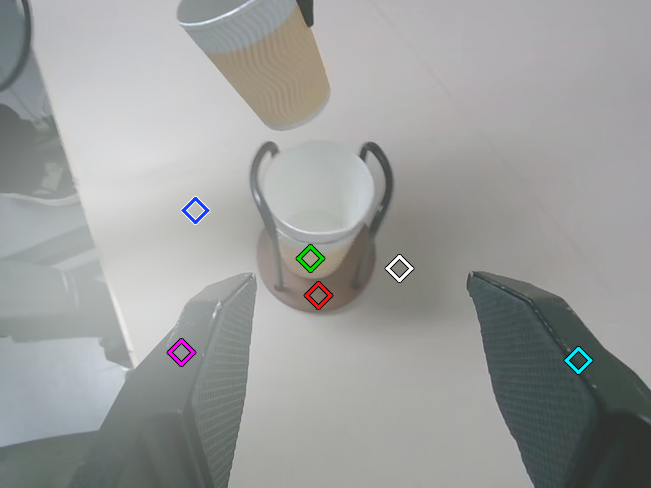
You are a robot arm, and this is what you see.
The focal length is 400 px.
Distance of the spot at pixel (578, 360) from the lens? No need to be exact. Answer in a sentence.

The spot at pixel (578, 360) appears at a camera distance of 64 millimeters.

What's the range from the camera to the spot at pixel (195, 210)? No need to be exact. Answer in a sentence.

The camera is separated from the spot at pixel (195, 210) by 372 millimeters.

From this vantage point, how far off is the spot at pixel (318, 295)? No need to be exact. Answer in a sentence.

The spot at pixel (318, 295) lies at roughly 332 millimeters from the camera.

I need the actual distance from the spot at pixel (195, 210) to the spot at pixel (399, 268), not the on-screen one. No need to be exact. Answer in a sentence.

Measured in 3D, the distance from the spot at pixel (195, 210) to the spot at pixel (399, 268) is 193 millimeters.

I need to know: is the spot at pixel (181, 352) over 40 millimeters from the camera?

Yes.

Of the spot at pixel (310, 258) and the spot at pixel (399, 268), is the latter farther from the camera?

Yes.

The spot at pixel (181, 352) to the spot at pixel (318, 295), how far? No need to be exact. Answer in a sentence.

The straight-line distance between the spot at pixel (181, 352) and the spot at pixel (318, 295) is 268 millimeters.

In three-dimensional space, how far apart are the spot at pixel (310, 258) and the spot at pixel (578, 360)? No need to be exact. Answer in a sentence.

The spot at pixel (310, 258) and the spot at pixel (578, 360) sit about 228 millimeters from each other.

